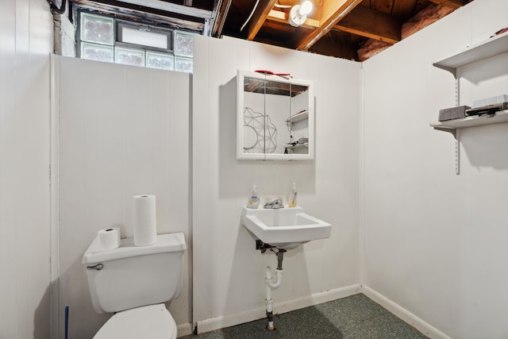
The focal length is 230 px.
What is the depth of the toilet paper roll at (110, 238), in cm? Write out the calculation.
Edges: (97, 235), (120, 235)
Physical span ~ 12.9 cm
Span in pixels = 120 - 97 = 23 px
Depth = focal length * physical span / span in pixels = 230 * 12.9 / 23 = 129.0 cm
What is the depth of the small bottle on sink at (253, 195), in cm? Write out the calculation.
Edges: (256, 185), (250, 208)
Physical span ~ 17.5 cm
Span in pixels = sqrt((256 - 250)**2 + (208 - 185)**2) = 24 px
Depth = focal length * physical span / span in pixels = 230 * 17.5 / 24 = 167.7 cm
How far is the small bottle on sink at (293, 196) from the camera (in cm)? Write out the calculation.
Edges: (293, 182), (292, 207)
Physical span ~ 19.6 cm
Span in pixels = sqrt((293 - 292)**2 + (207 - 182)**2) = 25 px
Depth = focal length * physical span / span in pixels = 230 * 19.6 / 25 = 180.3 cm
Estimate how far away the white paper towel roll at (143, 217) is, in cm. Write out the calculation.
Edges: (144, 194), (145, 246)
Physical span ~ 30.6 cm
Span in pixels = sqrt((145 - 144)**2 + (246 - 194)**2) = 52 px
Depth = focal length * physical span / span in pixels = 230 * 30.6 / 52 = 135.3 cm
